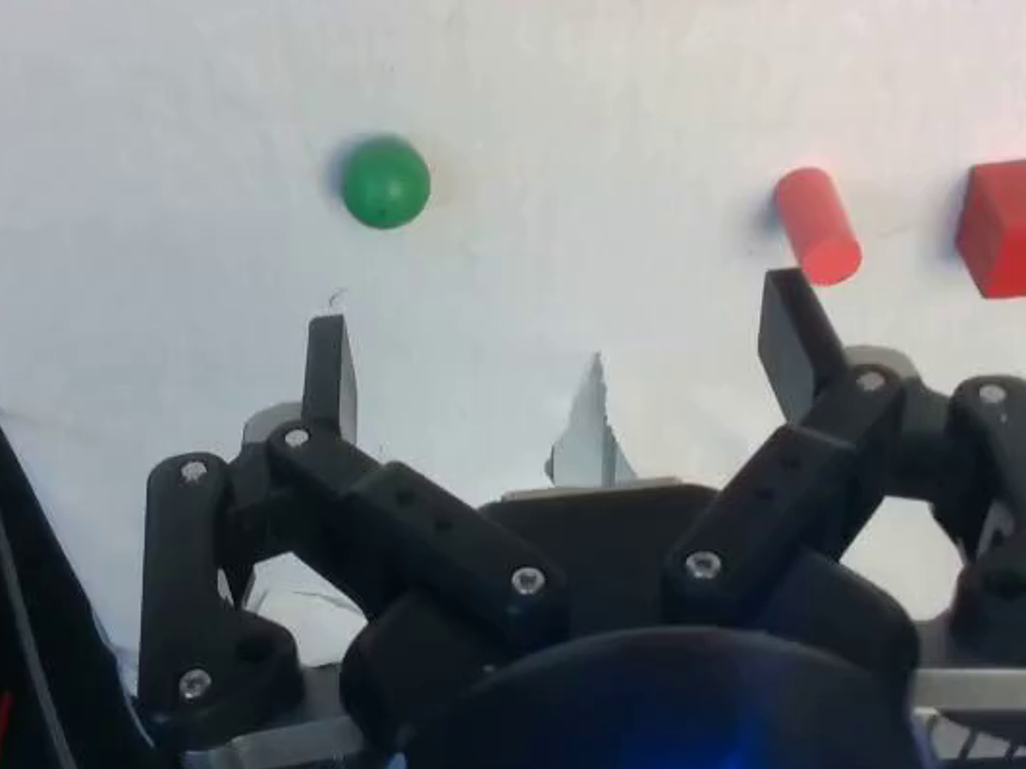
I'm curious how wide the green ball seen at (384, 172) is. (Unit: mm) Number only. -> 41
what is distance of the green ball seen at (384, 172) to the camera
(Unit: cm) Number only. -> 55.8
